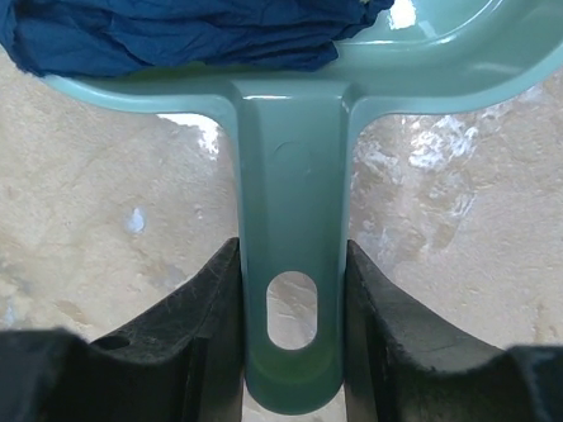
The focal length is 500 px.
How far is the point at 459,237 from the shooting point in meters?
0.173

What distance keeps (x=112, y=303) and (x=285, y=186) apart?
10.6 cm

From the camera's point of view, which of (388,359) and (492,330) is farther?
(492,330)

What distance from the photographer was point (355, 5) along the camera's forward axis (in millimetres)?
98

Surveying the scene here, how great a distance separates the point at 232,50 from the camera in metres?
0.105

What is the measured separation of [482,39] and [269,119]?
6.2 centimetres

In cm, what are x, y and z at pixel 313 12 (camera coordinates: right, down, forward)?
(0.7, -4.0, 9.9)

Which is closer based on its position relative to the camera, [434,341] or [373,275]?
[434,341]

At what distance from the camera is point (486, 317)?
7.51 inches

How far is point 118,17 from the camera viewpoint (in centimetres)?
9.9

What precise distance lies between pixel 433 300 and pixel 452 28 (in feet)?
0.334

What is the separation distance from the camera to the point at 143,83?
10.9 cm

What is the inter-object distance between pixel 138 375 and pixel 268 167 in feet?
0.241

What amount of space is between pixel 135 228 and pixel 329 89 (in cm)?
9.4

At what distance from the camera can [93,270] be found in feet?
0.597

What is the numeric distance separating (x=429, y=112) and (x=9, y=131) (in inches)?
4.98

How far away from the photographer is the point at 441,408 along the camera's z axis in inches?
1.84

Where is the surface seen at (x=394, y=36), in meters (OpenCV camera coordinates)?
(0.030, -0.046, 0.128)

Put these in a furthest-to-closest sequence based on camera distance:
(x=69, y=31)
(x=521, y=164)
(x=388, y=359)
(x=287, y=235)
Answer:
(x=521, y=164)
(x=287, y=235)
(x=69, y=31)
(x=388, y=359)

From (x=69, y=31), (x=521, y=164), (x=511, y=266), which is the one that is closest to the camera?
(x=69, y=31)

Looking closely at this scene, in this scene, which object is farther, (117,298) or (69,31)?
(117,298)

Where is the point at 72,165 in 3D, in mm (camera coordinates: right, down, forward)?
(-67, -15, 161)

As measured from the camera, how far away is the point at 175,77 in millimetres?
112
